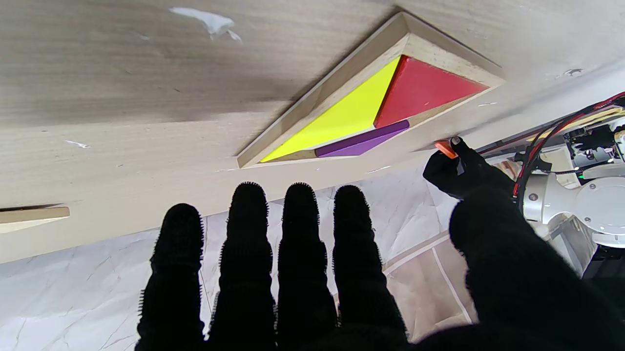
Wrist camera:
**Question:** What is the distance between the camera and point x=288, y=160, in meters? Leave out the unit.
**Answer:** 0.249

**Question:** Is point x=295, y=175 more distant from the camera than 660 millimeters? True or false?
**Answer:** false

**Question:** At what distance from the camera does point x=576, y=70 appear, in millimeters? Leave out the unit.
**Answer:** 288

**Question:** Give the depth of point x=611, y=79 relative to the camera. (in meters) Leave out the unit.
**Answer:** 0.397

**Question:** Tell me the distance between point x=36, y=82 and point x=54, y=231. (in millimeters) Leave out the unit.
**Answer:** 277

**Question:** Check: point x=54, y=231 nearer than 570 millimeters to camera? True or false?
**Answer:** true

